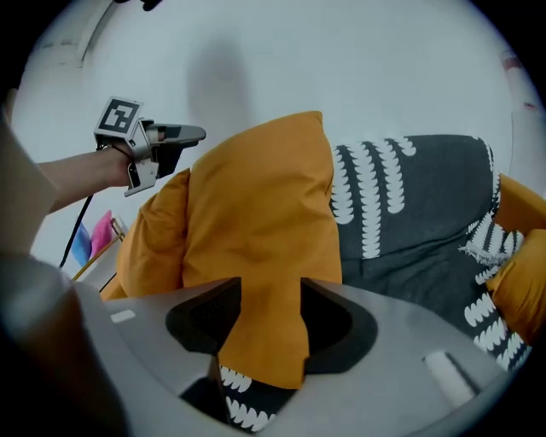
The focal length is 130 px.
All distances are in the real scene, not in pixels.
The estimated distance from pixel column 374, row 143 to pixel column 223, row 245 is 15.2 inches.
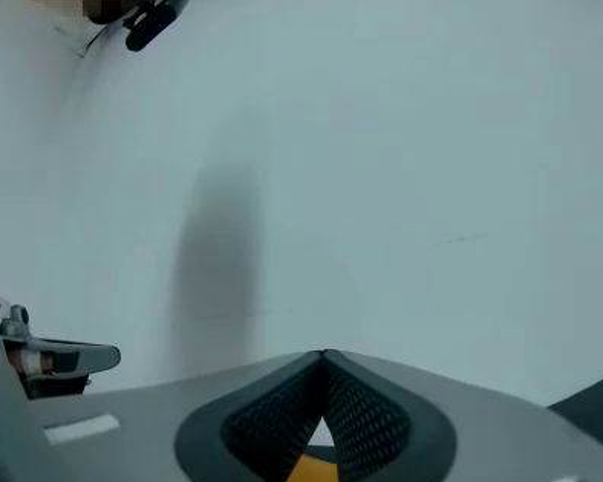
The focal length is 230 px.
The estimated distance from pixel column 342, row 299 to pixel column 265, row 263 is 6.4 inches.
